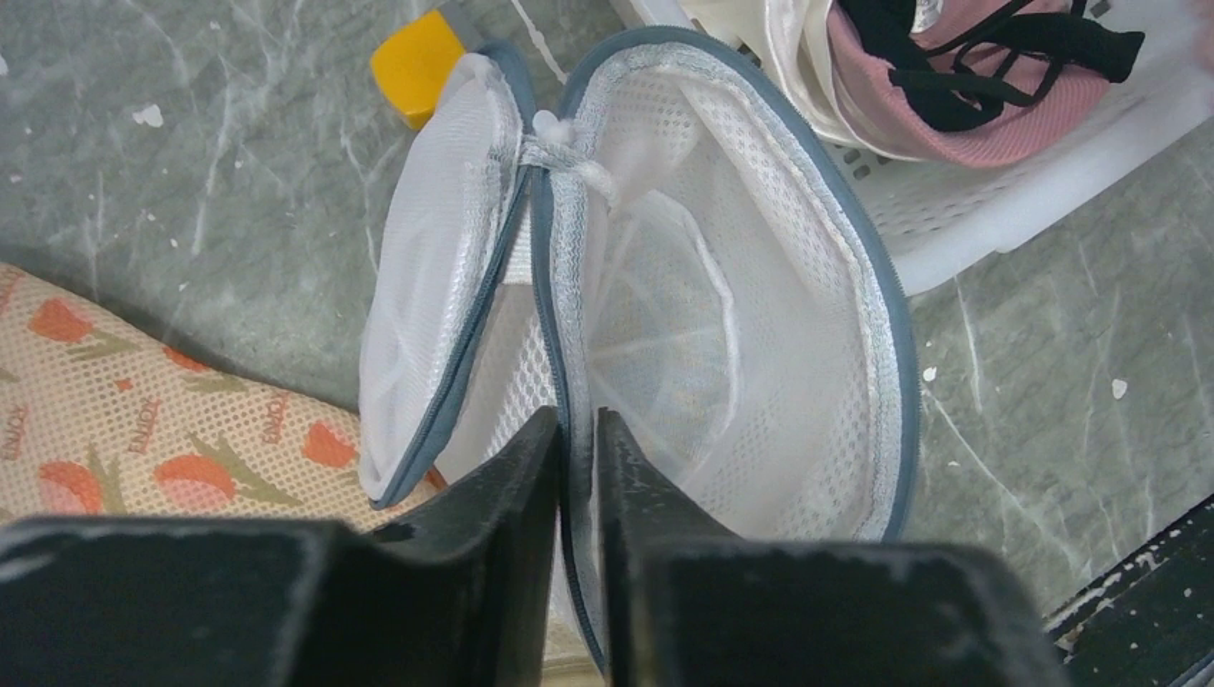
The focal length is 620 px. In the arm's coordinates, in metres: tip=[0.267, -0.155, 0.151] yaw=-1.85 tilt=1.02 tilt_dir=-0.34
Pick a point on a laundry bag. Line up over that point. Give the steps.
Laundry bag: at (716, 314)
Spot straight below the gripper: (580, 419)
Error right in the image ≈ 0.069 m
Error up in the image ≈ 0.050 m
Image right, in the arm's axes = (cos(yaw), sin(yaw)) = (cos(-1.85), sin(-1.85)) = (-0.276, -0.961)
Image up, in the arm's axes = (-sin(yaw), cos(yaw)) = (0.961, -0.276)
Move = error right * image right + error up * image up = 0.069 * (-0.276, -0.961) + 0.050 * (0.961, -0.276) = (0.029, -0.080) m
New position = tip + move = (0.267, -0.155) + (0.029, -0.080) = (0.296, -0.235) m
Length of the move = sqrt(0.029^2 + (-0.080)^2) = 0.085 m
Lined up to begin with (within 0.02 m)? 0.085 >= 0.02, so no
